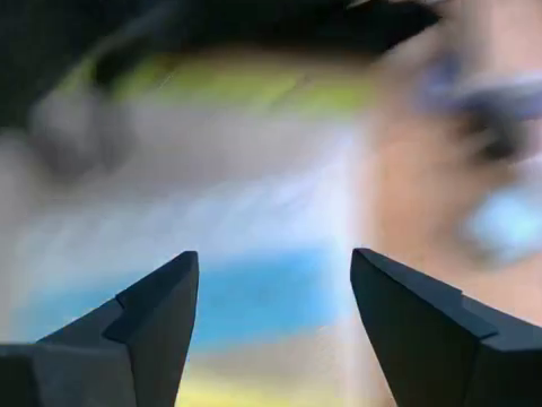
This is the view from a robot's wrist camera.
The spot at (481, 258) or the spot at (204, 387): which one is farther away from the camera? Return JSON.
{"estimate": "spot at (481, 258)"}

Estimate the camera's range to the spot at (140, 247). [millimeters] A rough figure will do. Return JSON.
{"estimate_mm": 244}

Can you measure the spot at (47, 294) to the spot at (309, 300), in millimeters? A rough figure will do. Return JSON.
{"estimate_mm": 173}

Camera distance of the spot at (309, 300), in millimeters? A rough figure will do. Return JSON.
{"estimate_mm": 249}

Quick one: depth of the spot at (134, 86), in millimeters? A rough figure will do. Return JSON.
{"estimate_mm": 276}

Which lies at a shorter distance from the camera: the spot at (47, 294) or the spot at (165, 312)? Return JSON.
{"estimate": "spot at (165, 312)"}

